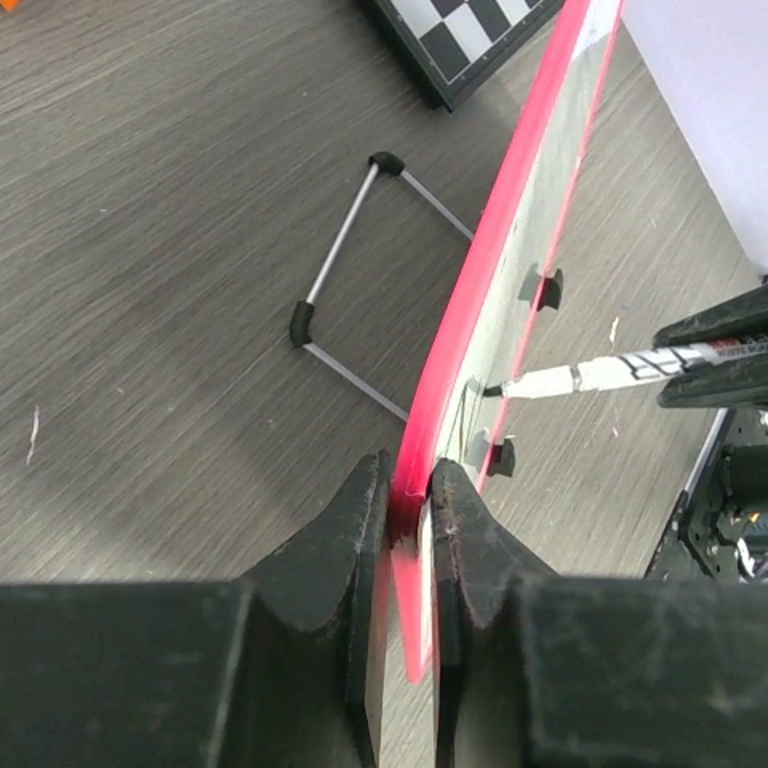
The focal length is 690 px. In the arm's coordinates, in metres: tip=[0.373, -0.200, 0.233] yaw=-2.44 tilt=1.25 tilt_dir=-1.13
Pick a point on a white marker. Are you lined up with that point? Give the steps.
White marker: at (618, 372)
Going straight down, the gripper lands at: (124, 533)
Error right in the picture ≈ 0.078 m
Error up in the picture ≈ 0.038 m
Picture right, in the arm's axes = (cos(yaw), sin(yaw)) = (cos(-2.44), sin(-2.44)) = (-0.764, -0.645)
Picture up, in the arm's axes = (-sin(yaw), cos(yaw)) = (0.645, -0.764)
Move = error right · picture right + error up · picture up = 0.078 · (-0.764, -0.645) + 0.038 · (0.645, -0.764) = (-0.035, -0.079) m
Target = tip + move = (0.373, -0.200) + (-0.035, -0.079) = (0.338, -0.279) m
Distance to move = √((-0.035)² + (-0.079)²) = 0.086 m
Lined up (within 0.02 m)? 0.086 ≥ 0.02, so no
